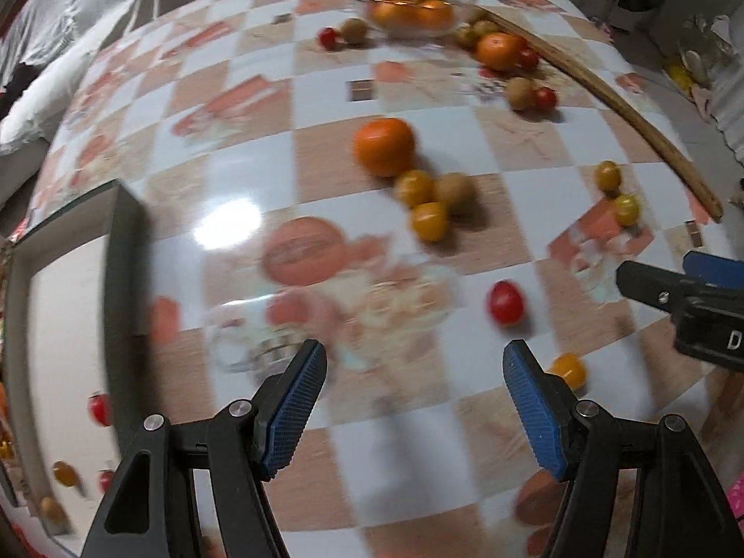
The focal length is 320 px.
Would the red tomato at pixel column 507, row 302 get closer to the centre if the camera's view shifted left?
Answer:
No.
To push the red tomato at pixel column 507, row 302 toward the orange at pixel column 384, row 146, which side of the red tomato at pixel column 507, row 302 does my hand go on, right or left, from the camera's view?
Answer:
Right.
